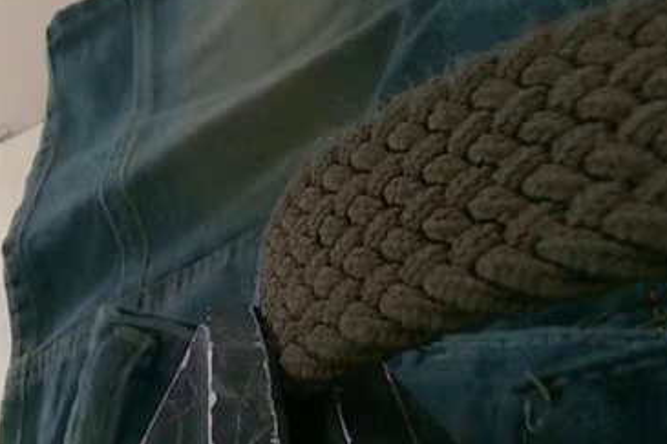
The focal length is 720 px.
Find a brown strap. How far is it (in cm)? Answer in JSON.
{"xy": [625, 145], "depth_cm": 5.6}
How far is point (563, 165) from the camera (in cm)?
5.8
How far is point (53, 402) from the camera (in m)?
0.261
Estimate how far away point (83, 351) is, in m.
0.262
